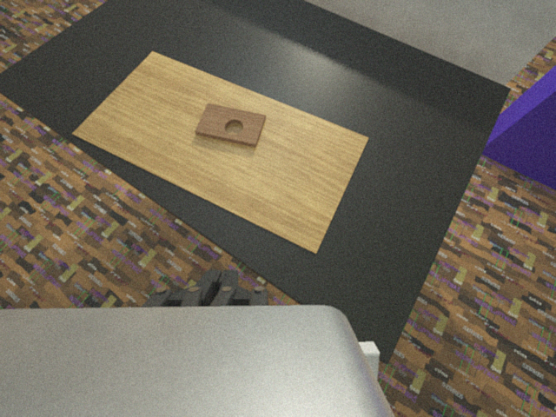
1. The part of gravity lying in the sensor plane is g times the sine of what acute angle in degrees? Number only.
22
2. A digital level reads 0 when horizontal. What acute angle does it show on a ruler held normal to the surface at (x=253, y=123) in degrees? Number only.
90
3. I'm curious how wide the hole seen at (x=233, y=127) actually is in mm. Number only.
35
